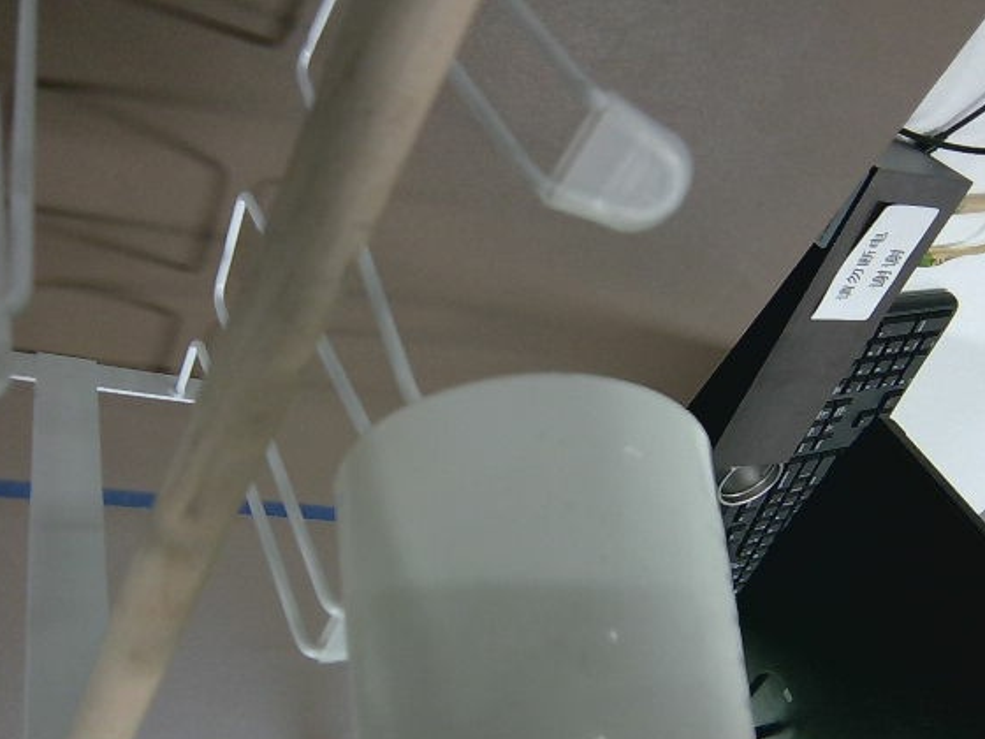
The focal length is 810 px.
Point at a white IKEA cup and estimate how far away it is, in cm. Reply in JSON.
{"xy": [537, 588], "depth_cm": 10.7}
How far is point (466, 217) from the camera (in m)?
0.322
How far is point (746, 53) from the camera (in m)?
0.317
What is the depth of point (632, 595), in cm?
10.9
